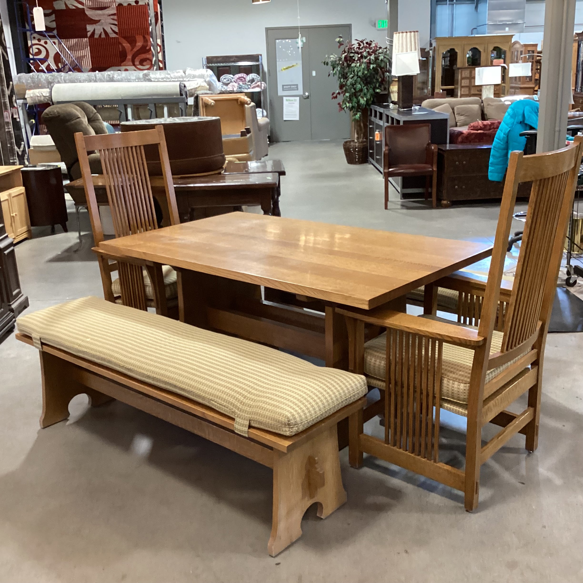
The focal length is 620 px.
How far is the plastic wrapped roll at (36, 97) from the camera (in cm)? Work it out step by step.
Edge pixels: (25, 97), (50, 95)
True size ≈ 38.8 cm
Apparent size = sqrt((50 - 25)^2 + (97 - 95)^2) = 25 px
Distance from the camera = focal length * true size / apparent size = 620 * 38.8 / 25 = 962.2 cm
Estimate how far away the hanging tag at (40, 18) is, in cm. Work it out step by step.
Edge pixels: (37, 2), (40, 30)
True size ≈ 39.9 cm
Apparent size = sqrt((40 - 37)^2 + (30 - 2)^2) = 28 px
Distance from the camera = focal length * true size / apparent size = 620 * 39.9 / 28 = 883.5 cm
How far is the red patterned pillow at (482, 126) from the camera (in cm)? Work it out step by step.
Edge pixels: (467, 126), (499, 125)
True size ≈ 36.7 cm
Apparent size = sqrt((499 - 467)^2 + (126 - 125)^2) = 32 px
Distance from the camera = focal length * true size / apparent size = 620 * 36.7 / 32 = 711.1 cm
